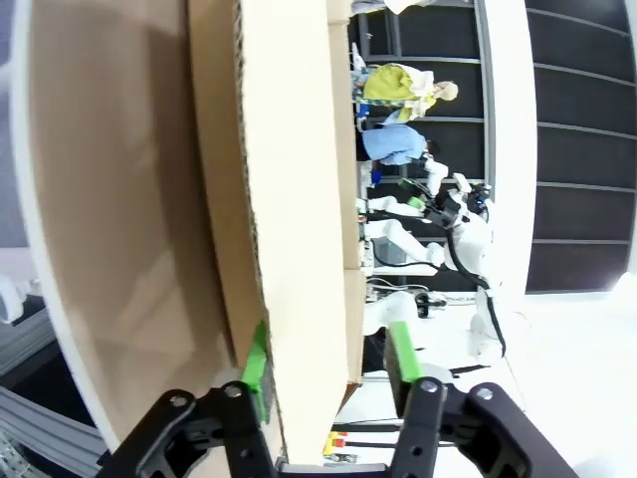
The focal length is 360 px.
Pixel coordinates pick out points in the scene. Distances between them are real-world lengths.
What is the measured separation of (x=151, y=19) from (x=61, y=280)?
6.30 inches

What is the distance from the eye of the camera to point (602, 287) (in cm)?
478.2

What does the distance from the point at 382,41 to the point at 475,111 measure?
1.568m

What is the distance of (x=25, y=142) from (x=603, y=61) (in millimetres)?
6430

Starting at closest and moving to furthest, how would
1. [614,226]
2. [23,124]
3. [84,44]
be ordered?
[23,124], [84,44], [614,226]

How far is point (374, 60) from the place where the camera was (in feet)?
14.535

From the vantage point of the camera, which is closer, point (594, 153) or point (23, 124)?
point (23, 124)

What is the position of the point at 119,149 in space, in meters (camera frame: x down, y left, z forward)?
(-0.049, 0.103, 0.163)

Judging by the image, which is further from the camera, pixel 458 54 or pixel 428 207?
pixel 458 54

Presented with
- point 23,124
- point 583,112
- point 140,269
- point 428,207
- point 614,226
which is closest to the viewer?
point 23,124

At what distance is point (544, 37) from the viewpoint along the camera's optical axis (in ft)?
12.521

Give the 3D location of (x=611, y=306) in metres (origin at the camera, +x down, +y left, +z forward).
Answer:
(0.997, -4.744, 4.395)

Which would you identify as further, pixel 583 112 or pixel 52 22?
pixel 583 112

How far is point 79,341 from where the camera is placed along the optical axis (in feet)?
0.439

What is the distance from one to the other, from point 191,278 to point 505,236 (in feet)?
17.225

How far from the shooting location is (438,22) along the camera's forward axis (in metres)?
4.039

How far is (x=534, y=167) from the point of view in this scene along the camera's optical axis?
14.257 feet

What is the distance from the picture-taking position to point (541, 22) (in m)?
3.751

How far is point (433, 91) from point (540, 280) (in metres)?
3.661

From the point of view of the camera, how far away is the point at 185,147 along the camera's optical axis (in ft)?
0.746

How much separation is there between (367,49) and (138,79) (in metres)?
4.984

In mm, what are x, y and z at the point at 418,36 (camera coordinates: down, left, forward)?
(-2794, -1343, 4161)

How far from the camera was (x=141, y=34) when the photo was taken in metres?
0.167
